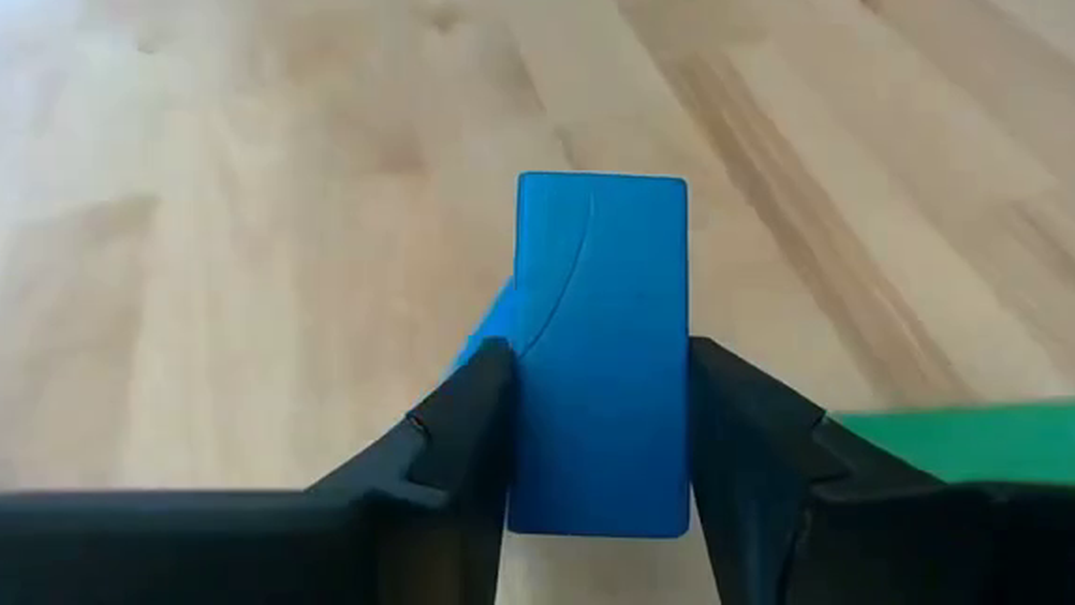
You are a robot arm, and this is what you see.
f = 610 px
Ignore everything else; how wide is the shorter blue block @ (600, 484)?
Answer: 2.7 cm
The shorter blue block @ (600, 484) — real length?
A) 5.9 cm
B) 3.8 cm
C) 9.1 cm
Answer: A) 5.9 cm
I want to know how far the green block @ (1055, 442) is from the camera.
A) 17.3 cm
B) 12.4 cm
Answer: B) 12.4 cm
